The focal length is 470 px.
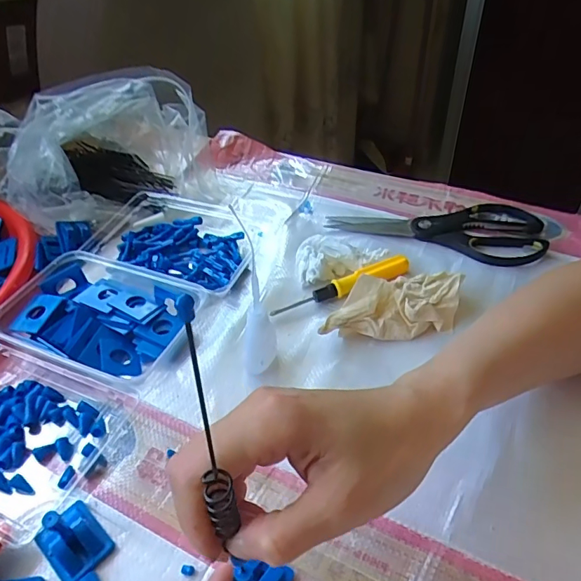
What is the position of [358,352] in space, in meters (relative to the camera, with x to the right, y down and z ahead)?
(0.059, 0.054, 0.410)

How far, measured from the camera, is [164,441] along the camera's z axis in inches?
14.06

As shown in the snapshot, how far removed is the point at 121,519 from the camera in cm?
32.0

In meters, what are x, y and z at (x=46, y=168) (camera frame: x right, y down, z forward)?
(-0.268, -0.135, 0.522)

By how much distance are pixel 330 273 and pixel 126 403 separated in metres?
0.226

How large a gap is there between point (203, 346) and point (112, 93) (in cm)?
34.6

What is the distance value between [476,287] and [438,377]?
23.6cm

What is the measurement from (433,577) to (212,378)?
21.4 centimetres

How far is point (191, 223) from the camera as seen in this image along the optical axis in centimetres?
53.1

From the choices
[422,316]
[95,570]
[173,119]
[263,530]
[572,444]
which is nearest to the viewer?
[263,530]

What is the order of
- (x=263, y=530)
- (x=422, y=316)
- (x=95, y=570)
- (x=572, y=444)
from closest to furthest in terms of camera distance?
(x=263, y=530)
(x=95, y=570)
(x=572, y=444)
(x=422, y=316)

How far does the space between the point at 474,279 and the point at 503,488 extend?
0.211 m

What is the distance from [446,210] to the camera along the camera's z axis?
558 mm

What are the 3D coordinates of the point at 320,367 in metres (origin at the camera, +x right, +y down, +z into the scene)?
(0.025, 0.065, 0.402)

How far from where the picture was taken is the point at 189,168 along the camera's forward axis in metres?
0.591

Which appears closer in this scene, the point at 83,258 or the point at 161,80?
the point at 83,258

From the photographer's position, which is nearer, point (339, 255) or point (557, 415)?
point (557, 415)

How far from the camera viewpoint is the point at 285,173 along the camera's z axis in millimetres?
622

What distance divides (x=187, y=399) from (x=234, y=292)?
12.7 centimetres

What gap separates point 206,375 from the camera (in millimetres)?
403

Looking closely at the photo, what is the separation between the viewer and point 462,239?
1.627ft

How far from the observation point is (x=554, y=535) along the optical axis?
0.296 metres

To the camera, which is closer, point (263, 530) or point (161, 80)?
point (263, 530)
